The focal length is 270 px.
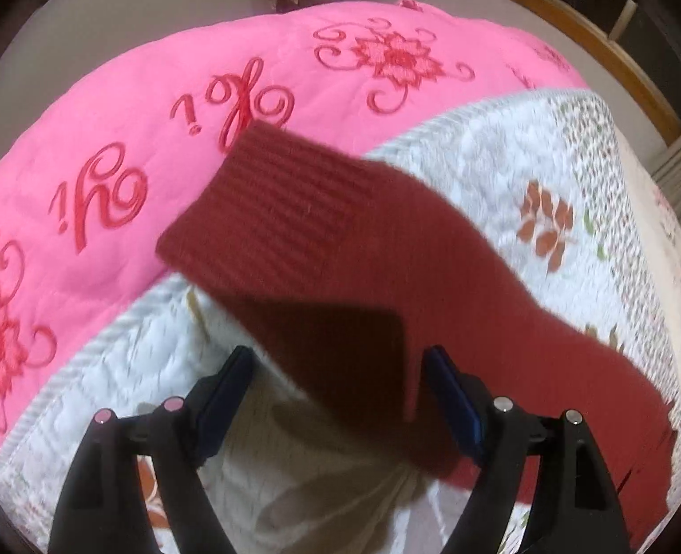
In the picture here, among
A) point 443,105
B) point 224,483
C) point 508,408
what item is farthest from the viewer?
point 443,105

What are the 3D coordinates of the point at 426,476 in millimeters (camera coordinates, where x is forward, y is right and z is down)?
(114, 47, 109)

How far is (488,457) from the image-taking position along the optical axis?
51mm

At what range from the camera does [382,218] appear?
0.386ft

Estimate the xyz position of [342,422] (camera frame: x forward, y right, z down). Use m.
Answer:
(0.109, 0.001, 0.065)

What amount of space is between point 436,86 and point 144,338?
20.8cm

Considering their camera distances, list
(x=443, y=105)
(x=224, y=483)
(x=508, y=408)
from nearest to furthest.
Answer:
(x=508, y=408) < (x=224, y=483) < (x=443, y=105)

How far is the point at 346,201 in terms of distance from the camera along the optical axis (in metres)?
0.12

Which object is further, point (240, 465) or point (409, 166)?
point (409, 166)

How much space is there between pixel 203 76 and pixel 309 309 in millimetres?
139

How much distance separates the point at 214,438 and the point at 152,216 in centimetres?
9.3

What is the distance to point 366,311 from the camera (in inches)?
4.42

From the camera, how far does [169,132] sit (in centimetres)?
10.0

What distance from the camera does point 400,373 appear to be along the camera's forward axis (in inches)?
4.45

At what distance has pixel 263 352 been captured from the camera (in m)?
0.10

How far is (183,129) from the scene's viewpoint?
103 millimetres

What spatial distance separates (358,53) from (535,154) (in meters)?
0.14

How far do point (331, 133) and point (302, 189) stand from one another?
3.7cm

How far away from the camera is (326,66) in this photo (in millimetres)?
124

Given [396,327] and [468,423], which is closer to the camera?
[468,423]

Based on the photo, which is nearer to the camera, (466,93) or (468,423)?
(468,423)

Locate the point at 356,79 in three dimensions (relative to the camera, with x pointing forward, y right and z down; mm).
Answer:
(127, 9, -114)

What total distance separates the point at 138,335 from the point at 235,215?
6.7 centimetres
